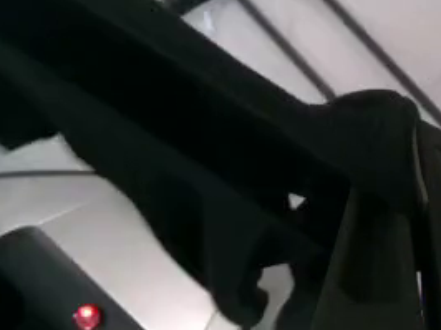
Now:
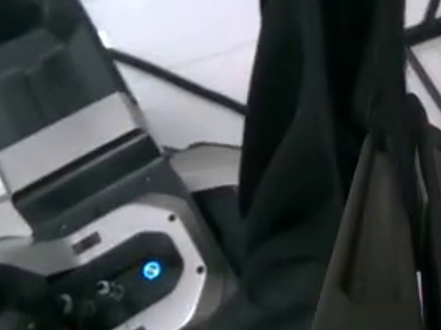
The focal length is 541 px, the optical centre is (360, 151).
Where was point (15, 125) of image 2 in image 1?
out of view
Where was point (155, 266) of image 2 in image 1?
out of view
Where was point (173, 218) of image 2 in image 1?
out of view
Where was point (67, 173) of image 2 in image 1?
out of view
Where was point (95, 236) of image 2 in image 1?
out of view
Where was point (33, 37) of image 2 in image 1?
out of view
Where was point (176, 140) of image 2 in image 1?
out of view
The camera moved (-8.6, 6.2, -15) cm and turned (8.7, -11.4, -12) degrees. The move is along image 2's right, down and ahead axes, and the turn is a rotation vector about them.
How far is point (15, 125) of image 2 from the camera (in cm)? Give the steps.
Same point in image 1: out of view, so can't triangulate
Estimated depth ≈ 53.6 cm
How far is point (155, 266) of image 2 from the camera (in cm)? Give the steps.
Same point in image 1: out of view, so can't triangulate
Estimated depth ≈ 52.2 cm
